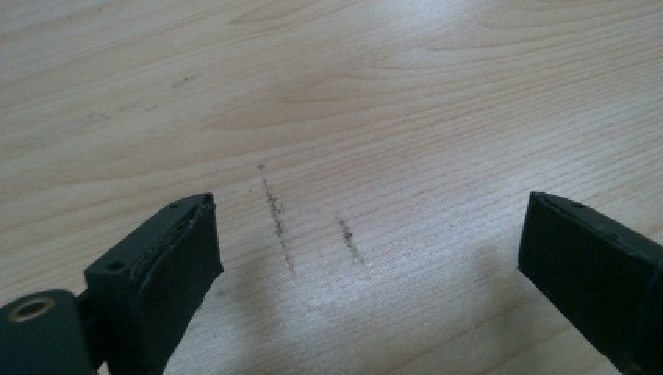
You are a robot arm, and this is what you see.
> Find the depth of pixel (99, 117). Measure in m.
Relative to the camera, pixel (99, 117) sits at a depth of 0.14 metres.
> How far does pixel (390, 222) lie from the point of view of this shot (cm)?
Pixel (390, 222) is at a depth of 12 centimetres.
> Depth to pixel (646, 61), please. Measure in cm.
The range from the camera to pixel (646, 61) is 13 centimetres.
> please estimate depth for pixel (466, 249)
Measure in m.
The z-distance from the camera to pixel (466, 249) is 0.11 metres.
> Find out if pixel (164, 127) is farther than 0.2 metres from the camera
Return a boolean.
false
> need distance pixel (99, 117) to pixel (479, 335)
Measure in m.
The 3D distance between pixel (99, 117) and pixel (479, 335) comes to 0.17 metres.
